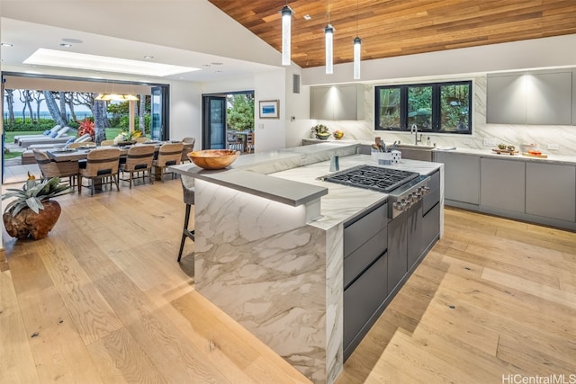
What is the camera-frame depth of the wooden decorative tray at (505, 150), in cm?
485.2
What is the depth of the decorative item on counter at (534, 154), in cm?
461.7
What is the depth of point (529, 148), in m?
4.736
